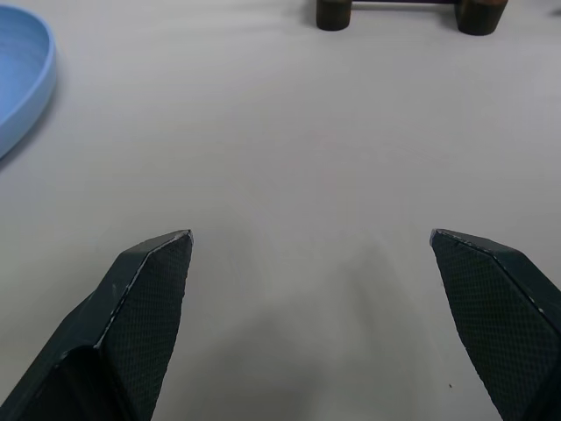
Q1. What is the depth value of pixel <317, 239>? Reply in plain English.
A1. It's 13.5 cm away.

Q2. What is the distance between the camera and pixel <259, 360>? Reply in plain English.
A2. Roughly 10.8 cm from the viewpoint.

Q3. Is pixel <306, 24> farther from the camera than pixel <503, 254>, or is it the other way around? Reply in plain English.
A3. Farther: pixel <306, 24>

